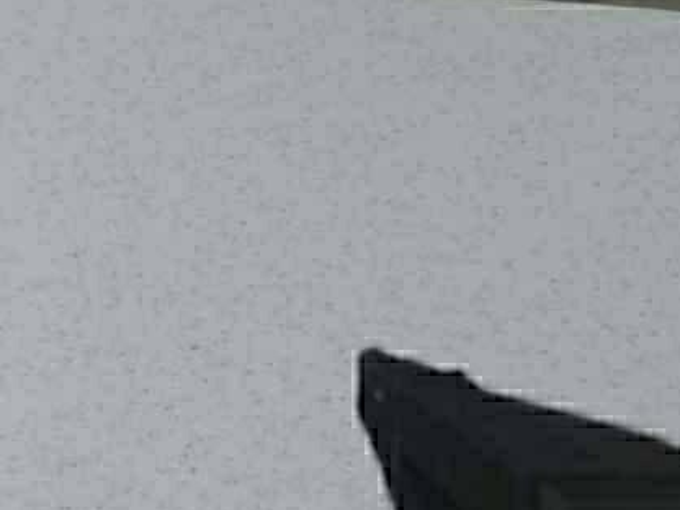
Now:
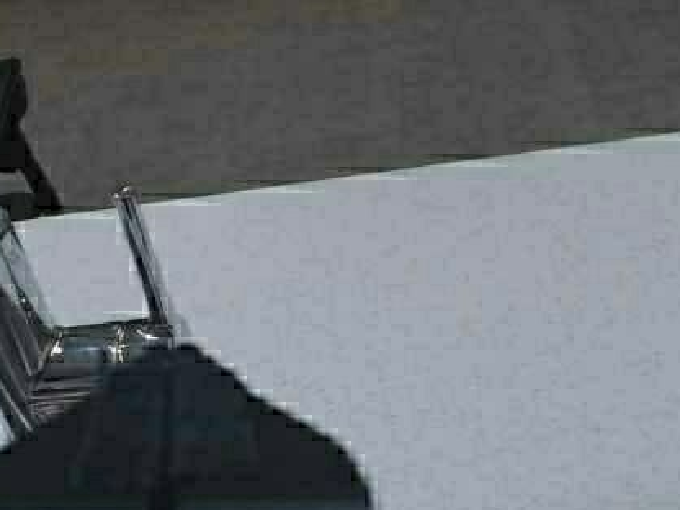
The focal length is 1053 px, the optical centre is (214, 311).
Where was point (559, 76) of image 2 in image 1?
out of view
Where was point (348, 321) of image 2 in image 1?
[202, 262]
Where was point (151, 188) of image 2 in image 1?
out of view
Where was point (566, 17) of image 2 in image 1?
out of view
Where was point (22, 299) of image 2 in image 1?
out of view
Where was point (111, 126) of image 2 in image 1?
out of view
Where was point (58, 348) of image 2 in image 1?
out of view
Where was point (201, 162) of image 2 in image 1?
out of view
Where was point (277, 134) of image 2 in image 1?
out of view
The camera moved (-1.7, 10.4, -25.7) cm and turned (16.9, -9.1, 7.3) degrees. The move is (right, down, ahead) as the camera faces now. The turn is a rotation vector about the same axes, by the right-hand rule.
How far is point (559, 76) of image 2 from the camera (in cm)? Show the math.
Same point in image 1: out of view, so can't triangulate
Depth ≈ 249.4 cm
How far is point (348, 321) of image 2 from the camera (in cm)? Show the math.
Same point in image 1: (202, 262)
Lens distortion: small
Without the rotation = (202, 262) rotated by (-16.9, 9.1, -7.3) degrees = (387, 570)
Shift in y = 570 - 321 = 249 px
Pixels from centre = 570 - 311 = 259 px
Depth = (focal length · move down - pixels from centre · move ahead) / shift = (1053 · 10.4 - 259 · (-25.7)) / 249 = (10951.2 - (-6656.3)) / 249 = 17607.5 / 249 = 70.7 cm
